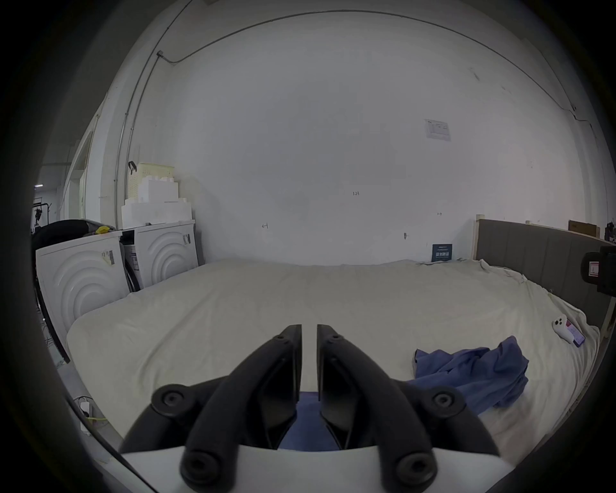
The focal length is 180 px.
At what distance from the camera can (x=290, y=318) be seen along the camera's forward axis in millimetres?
537

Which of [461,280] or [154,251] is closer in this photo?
[461,280]

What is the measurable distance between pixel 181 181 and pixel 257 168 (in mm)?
809

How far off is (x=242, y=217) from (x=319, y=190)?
1.971 ft

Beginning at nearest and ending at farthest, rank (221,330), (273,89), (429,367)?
(429,367)
(221,330)
(273,89)

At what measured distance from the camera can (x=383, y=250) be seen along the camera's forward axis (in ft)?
3.79

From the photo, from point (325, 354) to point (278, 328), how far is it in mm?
455

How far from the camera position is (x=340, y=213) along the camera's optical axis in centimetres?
116.4

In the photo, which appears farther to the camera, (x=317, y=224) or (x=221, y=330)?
(x=317, y=224)

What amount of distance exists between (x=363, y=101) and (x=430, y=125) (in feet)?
1.68

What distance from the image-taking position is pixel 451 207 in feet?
3.32

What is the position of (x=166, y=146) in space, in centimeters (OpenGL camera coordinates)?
(-145.9, 103.9, -130.2)

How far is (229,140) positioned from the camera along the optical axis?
1193 millimetres

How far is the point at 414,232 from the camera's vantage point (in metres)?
1.10

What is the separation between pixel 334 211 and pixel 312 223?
0.17 m

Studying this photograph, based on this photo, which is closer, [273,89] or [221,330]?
[221,330]

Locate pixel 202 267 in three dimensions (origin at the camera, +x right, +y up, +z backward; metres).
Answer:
(-0.711, -0.134, -1.078)

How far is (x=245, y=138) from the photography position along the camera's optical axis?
1172 millimetres

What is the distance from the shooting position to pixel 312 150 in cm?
111.7

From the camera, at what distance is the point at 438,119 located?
0.90m

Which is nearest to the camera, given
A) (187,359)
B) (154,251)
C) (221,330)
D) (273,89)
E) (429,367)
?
(429,367)

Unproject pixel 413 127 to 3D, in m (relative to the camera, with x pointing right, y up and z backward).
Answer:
(0.731, 0.837, -0.960)

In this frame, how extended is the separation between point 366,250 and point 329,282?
1.559 feet
